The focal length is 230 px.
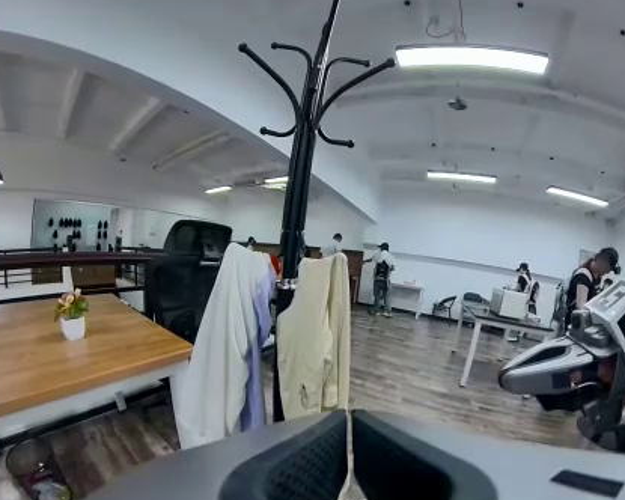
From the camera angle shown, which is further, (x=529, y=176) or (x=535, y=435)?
(x=529, y=176)

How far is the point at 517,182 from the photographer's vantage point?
356.9 centimetres

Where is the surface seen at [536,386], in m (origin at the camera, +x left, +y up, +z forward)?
(-0.229, -0.127, 0.137)

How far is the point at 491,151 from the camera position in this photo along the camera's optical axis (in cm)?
320.2

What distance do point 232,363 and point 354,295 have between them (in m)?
5.461

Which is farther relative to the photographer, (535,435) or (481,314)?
(481,314)

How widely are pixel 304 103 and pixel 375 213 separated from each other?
191.24 inches

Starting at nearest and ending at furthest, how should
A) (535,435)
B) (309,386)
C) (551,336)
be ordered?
(309,386)
(535,435)
(551,336)

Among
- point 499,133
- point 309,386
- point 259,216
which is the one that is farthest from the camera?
point 259,216

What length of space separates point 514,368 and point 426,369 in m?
2.409

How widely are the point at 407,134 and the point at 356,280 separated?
348.1 cm

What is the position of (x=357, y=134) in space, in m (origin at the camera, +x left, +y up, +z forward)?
(-0.754, 2.091, 3.966)

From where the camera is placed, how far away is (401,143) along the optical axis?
3987 millimetres

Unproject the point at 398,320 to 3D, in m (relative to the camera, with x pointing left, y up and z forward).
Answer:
(-1.770, -1.410, 4.293)

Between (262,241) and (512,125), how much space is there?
5617 millimetres

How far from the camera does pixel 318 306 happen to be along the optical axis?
16.65 inches

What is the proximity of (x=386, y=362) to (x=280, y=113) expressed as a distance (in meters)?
2.920

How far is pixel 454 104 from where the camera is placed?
193.6cm

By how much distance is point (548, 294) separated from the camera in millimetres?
3147

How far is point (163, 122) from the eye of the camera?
4.106 m

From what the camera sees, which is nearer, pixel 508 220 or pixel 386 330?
pixel 386 330

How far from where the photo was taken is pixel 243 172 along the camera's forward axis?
236.97 inches

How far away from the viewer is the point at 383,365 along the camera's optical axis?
2106 millimetres
